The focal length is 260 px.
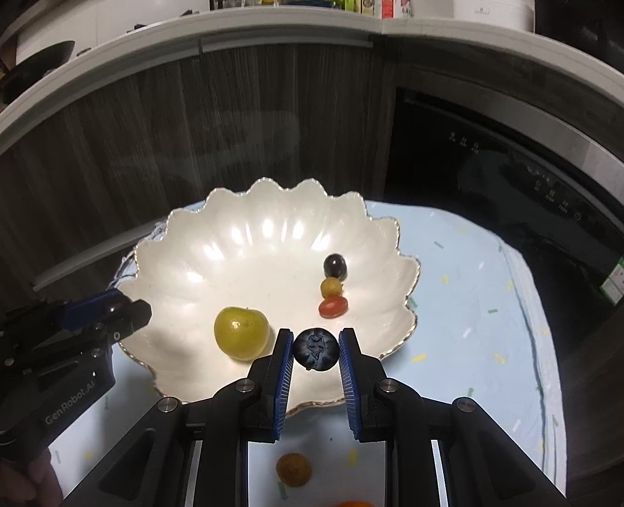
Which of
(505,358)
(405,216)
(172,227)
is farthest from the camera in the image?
(405,216)

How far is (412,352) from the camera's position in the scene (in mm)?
222

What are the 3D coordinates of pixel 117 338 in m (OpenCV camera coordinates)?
(-0.111, 0.046, 0.112)

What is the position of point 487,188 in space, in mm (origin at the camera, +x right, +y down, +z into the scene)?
(313, -121, 380)

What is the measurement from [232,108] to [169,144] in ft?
0.442

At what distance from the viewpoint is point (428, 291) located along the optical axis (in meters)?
0.275

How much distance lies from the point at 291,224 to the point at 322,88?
338 mm

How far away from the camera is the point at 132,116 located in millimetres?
332

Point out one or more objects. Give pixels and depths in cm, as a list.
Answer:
- blueberry (316, 349): 10.6 cm

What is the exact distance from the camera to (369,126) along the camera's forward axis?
1.873 ft

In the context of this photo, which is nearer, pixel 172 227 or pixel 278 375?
pixel 278 375

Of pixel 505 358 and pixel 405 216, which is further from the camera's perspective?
pixel 405 216

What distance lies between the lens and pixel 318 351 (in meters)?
0.105

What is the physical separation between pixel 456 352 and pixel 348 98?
527 millimetres

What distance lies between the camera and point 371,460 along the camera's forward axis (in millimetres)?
151

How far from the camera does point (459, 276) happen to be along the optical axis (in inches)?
11.29

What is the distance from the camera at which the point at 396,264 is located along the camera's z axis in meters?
0.238

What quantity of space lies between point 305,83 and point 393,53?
21.8cm
